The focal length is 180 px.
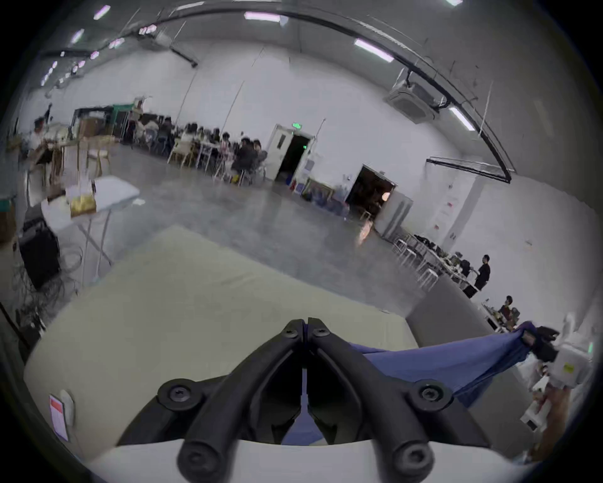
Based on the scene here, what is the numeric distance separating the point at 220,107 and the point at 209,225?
19.734ft

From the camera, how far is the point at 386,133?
5.453m

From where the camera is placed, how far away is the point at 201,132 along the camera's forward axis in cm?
458.2

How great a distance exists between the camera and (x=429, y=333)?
96.6cm

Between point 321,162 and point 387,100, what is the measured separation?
3.553 metres

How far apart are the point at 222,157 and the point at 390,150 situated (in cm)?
585.3

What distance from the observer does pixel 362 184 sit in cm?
683.5

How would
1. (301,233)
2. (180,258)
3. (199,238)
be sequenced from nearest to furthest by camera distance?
1. (180,258)
2. (199,238)
3. (301,233)

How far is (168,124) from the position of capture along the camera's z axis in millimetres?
3386

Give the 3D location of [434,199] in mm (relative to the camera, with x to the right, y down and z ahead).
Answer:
(5833, -1866, 6323)

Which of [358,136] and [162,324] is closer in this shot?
[162,324]

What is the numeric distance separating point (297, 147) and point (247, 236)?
5.104 metres

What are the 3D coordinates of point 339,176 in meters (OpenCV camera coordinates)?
(1.409, -2.445, 6.277)

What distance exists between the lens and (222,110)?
204.01 inches

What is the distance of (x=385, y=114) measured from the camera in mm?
5106

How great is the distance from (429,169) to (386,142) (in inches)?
90.05

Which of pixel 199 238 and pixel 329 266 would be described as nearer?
pixel 199 238

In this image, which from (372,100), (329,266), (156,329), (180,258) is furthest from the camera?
(372,100)

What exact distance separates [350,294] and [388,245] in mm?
4175

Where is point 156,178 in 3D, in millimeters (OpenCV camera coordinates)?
(-2873, -1251, 2630)

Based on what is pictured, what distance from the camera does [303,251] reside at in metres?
2.783

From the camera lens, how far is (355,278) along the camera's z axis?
2.714 meters
